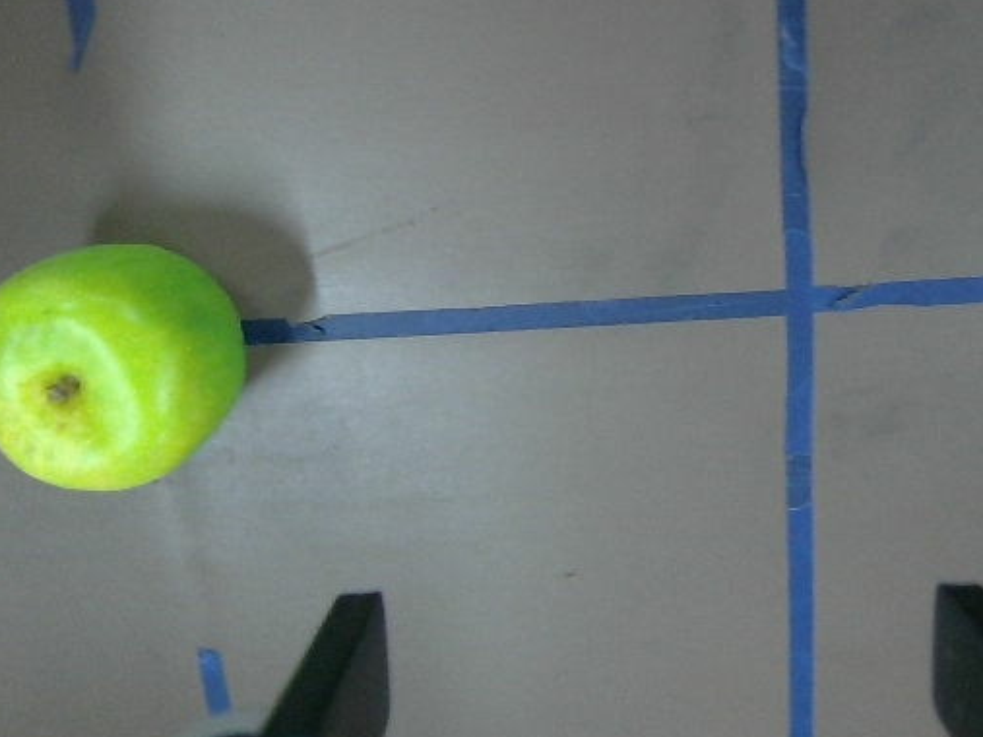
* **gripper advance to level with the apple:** 121 millimetres
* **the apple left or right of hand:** Left
